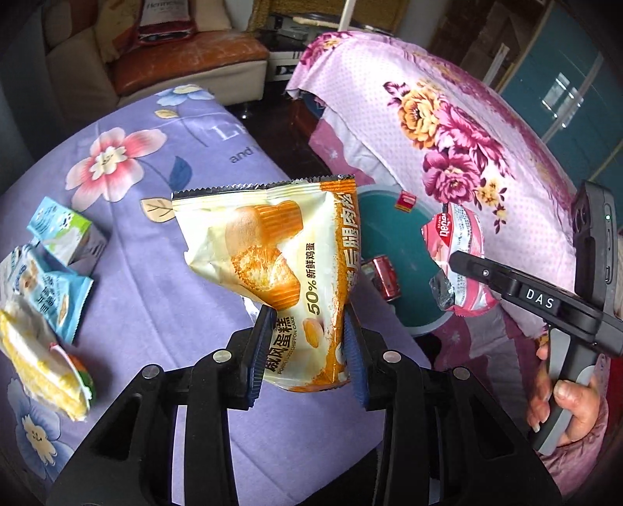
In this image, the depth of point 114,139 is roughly 24.0 centimetres.
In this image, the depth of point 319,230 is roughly 10.3 centimetres.
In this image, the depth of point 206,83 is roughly 69.7 centimetres.
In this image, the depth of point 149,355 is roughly 15.2 centimetres.
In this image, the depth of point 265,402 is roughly 15.7 centimetres.
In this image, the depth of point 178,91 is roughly 31.1 centimetres.
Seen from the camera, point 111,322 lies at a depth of 15.3 centimetres.
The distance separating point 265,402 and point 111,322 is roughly 14.9 centimetres.
